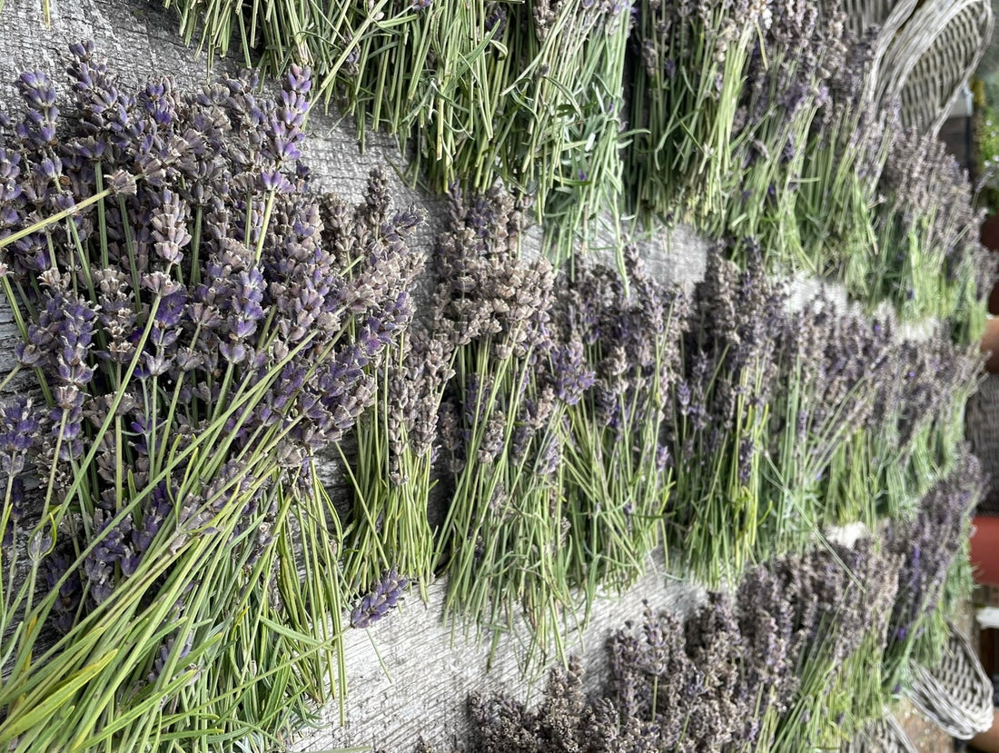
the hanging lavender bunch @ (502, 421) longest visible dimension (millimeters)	220
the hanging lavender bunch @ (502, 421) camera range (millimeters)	431
